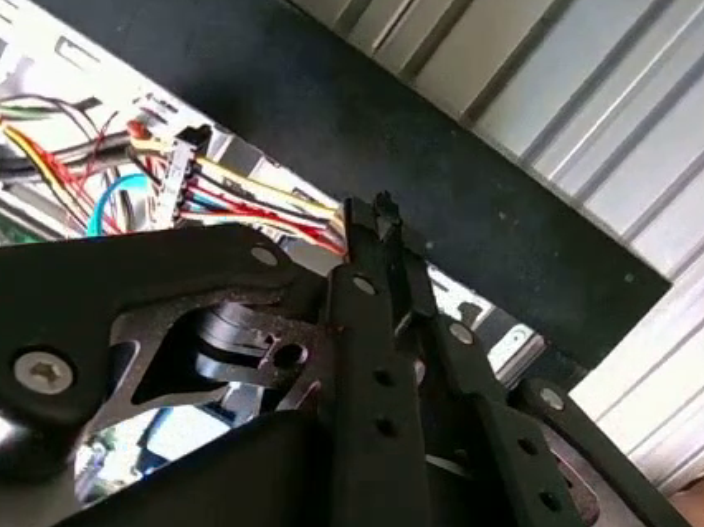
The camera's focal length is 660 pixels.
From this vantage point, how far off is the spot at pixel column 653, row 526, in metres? Approximately 0.099 m.
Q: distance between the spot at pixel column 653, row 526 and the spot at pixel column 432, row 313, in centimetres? Close to 5.7 cm.
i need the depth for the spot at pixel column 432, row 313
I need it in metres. 0.138 m, roughly.
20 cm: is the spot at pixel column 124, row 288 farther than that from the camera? No.
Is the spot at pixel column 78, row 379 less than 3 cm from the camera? No.
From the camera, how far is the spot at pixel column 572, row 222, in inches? Somewhere near 7.2 in.
